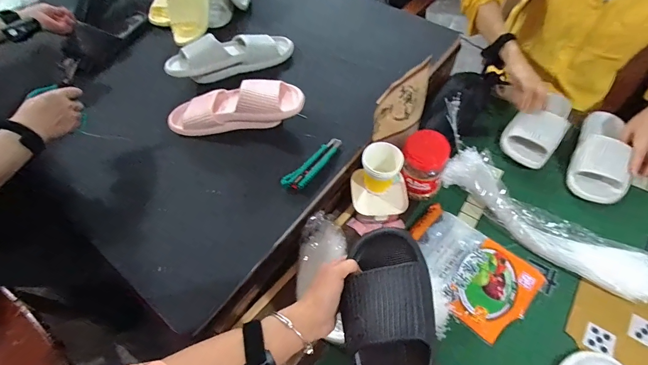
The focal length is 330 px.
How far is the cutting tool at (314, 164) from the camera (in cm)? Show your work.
Edge pixels: (284, 187), (341, 141)
Real size across the line of sight ≈ 14.9 cm
Size in the image = sqrt((341 - 284)^2 + (187 - 141)^2) = 73 px
Distance = focal length * real size / size in the image = 330 * 14.9 / 73 = 67.4 cm
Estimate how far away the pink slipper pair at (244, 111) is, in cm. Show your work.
Edge pixels: (168, 114), (305, 99)
Real size across the line of sight ≈ 30.3 cm
Size in the image = sqrt((305 - 168)^2 + (114 - 99)^2) = 138 px
Distance = focal length * real size / size in the image = 330 * 30.3 / 138 = 72.5 cm
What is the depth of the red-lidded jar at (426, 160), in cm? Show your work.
Edge pixels: (434, 130), (411, 198)
Real size across the line of sight ≈ 15.2 cm
Size in the image = sqrt((434 - 411)^2 + (198 - 130)^2) = 72 px
Distance = focal length * real size / size in the image = 330 * 15.2 / 72 = 69.7 cm
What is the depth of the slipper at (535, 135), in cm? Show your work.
Edge pixels: (562, 95), (513, 160)
Real size across the line of sight ≈ 19.7 cm
Size in the image = sqrt((562 - 513)^2 + (160 - 95)^2) = 81 px
Distance = focal length * real size / size in the image = 330 * 19.7 / 81 = 80.3 cm
